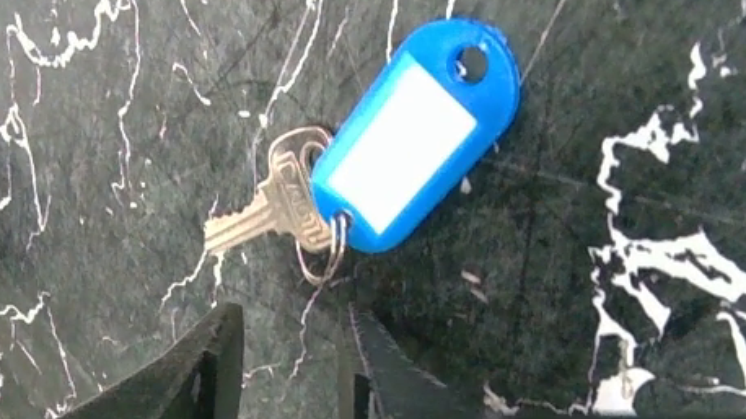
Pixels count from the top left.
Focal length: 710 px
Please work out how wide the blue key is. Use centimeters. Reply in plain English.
The real width of the blue key is roughly 2.2 cm.
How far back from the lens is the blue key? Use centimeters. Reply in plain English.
The distance between the lens and the blue key is 11.6 cm.
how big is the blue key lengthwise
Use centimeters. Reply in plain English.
The span of the blue key along its longest direction is 4.3 cm.
